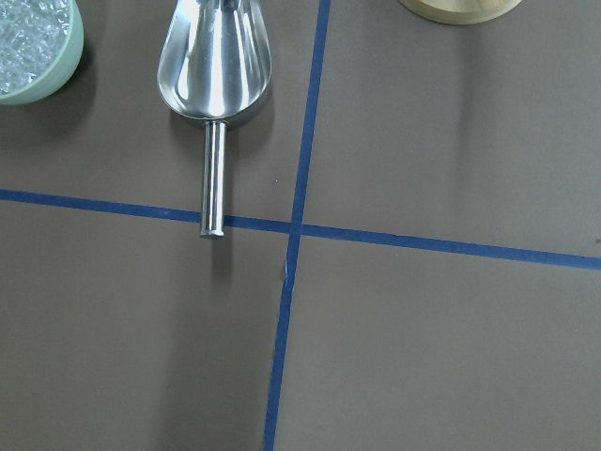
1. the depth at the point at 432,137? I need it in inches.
The point at 432,137 sits about 15.4 inches away.
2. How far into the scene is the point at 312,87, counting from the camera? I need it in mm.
The point at 312,87 sits about 402 millimetres away.
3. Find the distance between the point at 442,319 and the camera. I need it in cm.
It's 37.3 centimetres away.
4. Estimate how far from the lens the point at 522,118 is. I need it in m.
Looks like 0.389 metres.
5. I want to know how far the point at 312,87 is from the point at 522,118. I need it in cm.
About 19.1 centimetres apart.
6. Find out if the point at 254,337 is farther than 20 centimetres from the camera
yes
